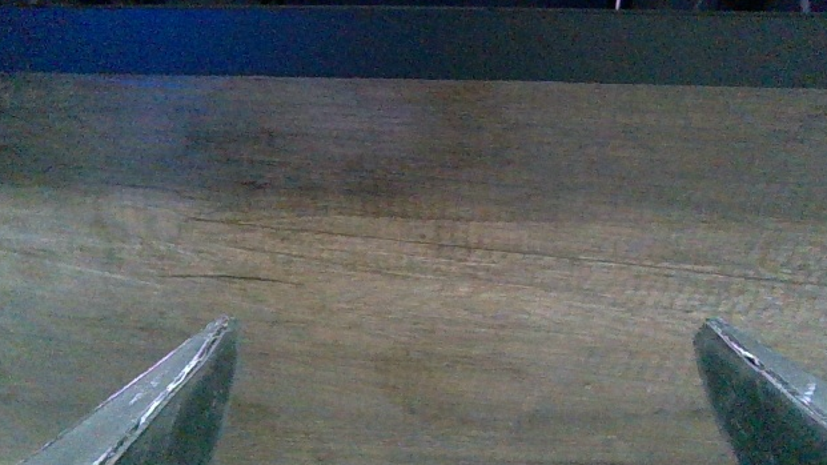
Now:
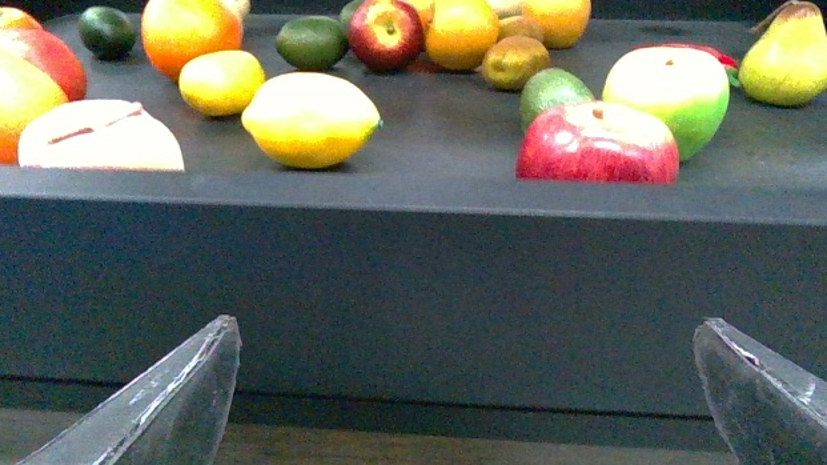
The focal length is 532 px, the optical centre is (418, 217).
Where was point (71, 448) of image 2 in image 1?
on the gripper
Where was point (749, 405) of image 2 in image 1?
on the gripper
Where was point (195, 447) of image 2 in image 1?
on the gripper
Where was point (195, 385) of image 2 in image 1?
on the gripper
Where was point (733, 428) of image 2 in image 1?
on the gripper
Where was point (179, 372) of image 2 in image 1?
on the gripper
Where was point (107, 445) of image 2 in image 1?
on the gripper
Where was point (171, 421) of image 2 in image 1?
on the gripper
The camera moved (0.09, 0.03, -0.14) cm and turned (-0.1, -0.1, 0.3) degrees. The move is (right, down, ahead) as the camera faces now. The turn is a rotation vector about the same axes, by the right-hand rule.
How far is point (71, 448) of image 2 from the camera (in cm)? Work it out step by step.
Match in image 1: it moves with the camera, so can't triangulate
Estimated depth ~ 6.5 cm
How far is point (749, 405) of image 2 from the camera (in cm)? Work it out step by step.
Match in image 1: it moves with the camera, so can't triangulate
Estimated depth ~ 8.5 cm
